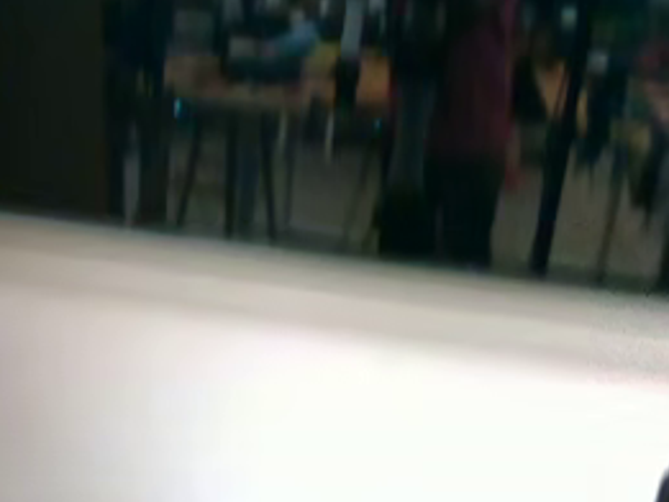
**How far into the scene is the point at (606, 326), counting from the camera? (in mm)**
580 millimeters

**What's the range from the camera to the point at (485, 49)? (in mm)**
645 millimeters

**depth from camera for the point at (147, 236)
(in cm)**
62.8 centimeters

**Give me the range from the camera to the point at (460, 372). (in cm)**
59.1 centimeters

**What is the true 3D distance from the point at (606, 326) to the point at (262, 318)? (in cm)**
23.3 centimeters

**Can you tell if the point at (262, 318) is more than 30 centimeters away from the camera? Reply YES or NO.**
YES

